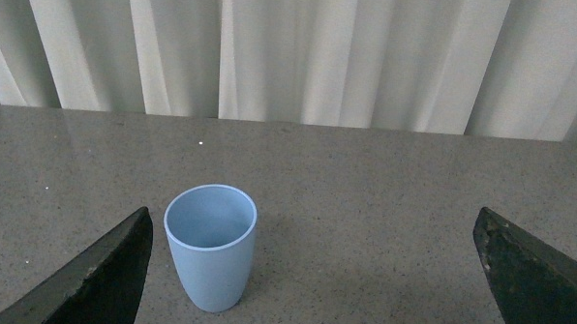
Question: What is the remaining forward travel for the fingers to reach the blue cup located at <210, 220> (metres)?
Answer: 0.215 m.

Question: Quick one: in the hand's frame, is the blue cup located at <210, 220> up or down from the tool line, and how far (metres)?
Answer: Down: 0.192 m.

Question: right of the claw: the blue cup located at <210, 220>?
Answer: Nope.

